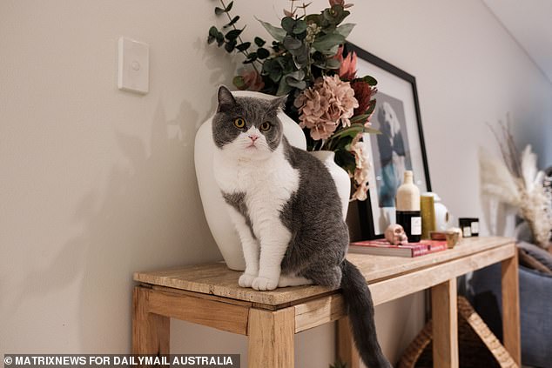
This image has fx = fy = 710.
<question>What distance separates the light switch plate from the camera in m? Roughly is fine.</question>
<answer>1.8 m.</answer>
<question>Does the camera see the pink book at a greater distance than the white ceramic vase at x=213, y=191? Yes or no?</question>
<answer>Yes.</answer>
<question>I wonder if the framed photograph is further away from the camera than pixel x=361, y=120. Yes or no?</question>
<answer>Yes.</answer>
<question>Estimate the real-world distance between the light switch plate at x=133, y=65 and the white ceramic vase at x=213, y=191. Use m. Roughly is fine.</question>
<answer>0.4 m.</answer>
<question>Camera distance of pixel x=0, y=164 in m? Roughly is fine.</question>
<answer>1.6 m.</answer>
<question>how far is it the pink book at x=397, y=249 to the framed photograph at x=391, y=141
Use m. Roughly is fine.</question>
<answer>0.6 m.</answer>
